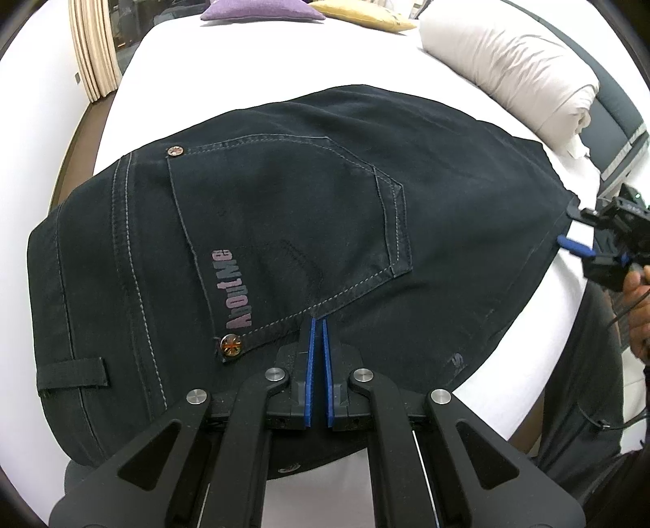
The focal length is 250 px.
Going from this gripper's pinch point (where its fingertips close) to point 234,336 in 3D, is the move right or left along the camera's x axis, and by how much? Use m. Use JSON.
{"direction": "left", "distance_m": 0.038}

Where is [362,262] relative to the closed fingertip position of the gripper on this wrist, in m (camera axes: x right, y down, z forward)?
(0.022, -0.034, 0.004)

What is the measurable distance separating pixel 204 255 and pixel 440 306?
0.416ft

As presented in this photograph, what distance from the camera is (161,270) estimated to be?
0.325 feet

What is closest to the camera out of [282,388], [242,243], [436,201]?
[282,388]

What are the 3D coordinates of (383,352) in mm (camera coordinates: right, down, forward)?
(30, 44, 114)

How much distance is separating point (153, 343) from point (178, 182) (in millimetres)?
85

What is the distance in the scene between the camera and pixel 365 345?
115 millimetres

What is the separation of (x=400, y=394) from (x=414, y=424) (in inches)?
0.48

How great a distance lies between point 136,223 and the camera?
10.0 cm

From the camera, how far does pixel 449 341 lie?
0.121 m

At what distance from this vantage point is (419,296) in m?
0.131

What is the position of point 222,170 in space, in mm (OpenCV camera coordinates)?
(-57, -52, 130)

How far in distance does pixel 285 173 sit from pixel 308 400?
123mm

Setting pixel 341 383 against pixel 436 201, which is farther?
pixel 436 201

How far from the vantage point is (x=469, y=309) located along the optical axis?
0.433ft

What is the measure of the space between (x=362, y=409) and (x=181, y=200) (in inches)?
4.94

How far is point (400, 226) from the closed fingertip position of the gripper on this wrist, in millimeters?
77

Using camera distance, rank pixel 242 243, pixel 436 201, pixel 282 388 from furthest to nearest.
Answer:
pixel 436 201 > pixel 242 243 > pixel 282 388

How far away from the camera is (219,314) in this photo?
102 mm

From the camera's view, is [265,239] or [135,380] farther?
[265,239]

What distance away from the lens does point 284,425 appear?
6.3 cm

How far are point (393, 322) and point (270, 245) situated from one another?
7.3 cm

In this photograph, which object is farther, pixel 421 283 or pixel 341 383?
pixel 421 283

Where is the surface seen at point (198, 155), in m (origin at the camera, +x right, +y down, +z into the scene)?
(-0.074, -0.064, 0.129)

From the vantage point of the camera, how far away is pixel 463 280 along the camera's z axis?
5.47 inches

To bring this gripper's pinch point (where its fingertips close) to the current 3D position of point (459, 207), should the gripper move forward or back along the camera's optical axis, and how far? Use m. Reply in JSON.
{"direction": "forward", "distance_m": 0.032}
